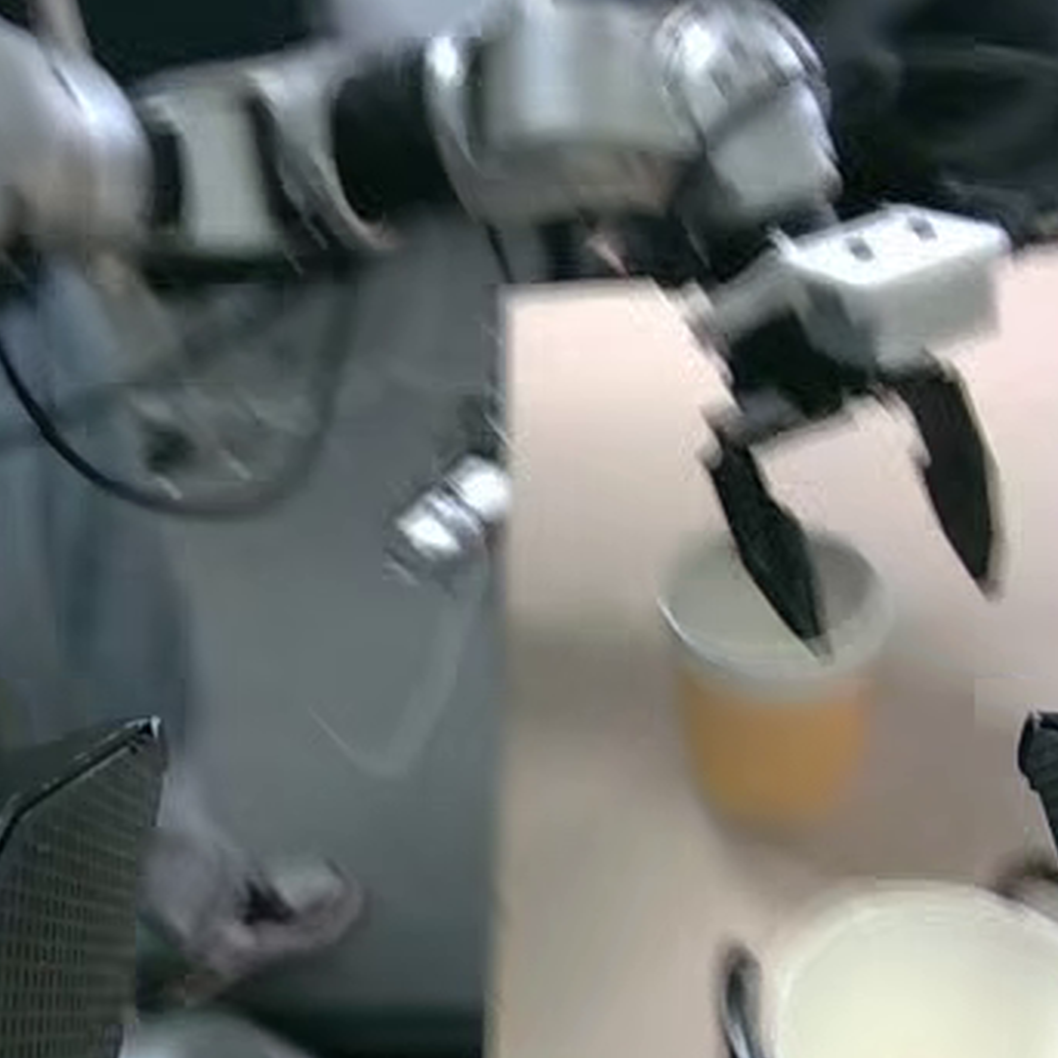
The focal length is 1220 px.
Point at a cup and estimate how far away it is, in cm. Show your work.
Pixel: (772, 704)
Edge pixels: (679, 684), (870, 677)
Span in the image = sqrt((870 - 679)**2 + (684 - 677)**2) = 191 px
Physical span ~ 5.9 cm
Distance from the camera = focal length * physical span / span in the image = 1220 * 5.9 / 191 = 37.7 cm
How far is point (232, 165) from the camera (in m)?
0.44
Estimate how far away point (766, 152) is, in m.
0.39
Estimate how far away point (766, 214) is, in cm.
39.1
